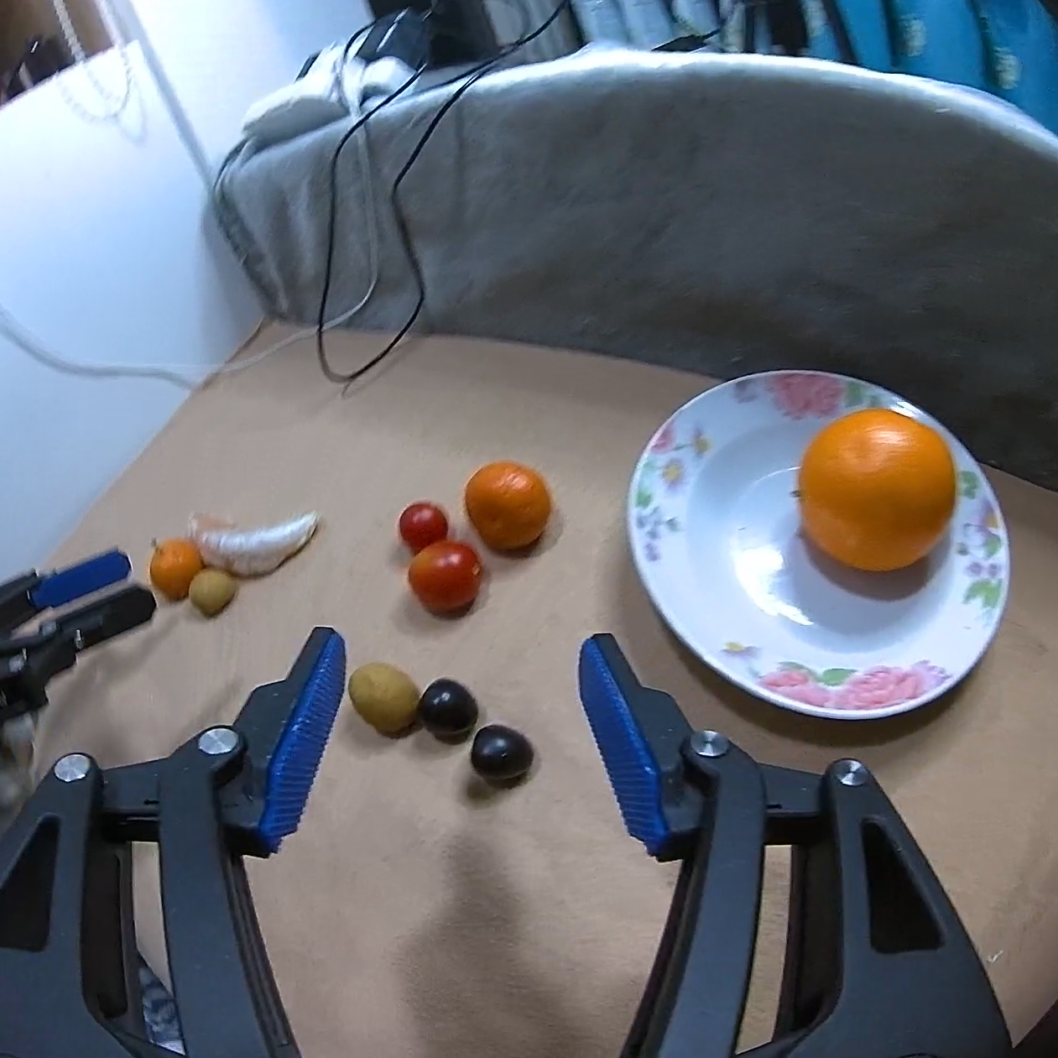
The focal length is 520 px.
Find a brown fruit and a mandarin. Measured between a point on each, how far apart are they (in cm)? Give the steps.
Brown fruit: at (383, 697), depth ≈ 19.1 cm
Mandarin: at (508, 504), depth ≈ 22.8 cm
Offset across the image ≈ 9.1 cm
Depth offset = 22.8 − 19.1 = 3.7 cm
Total distance = √(offset across the image² + depth offset²) = √(9.1² + 3.7²) = 9.8 cm
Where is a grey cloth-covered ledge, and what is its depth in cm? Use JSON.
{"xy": [664, 199], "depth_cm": 21.5}
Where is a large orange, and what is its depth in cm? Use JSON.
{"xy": [877, 488], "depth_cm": 14.2}
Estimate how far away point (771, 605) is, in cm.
18.3
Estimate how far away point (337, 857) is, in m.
0.168
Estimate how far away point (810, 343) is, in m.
0.222
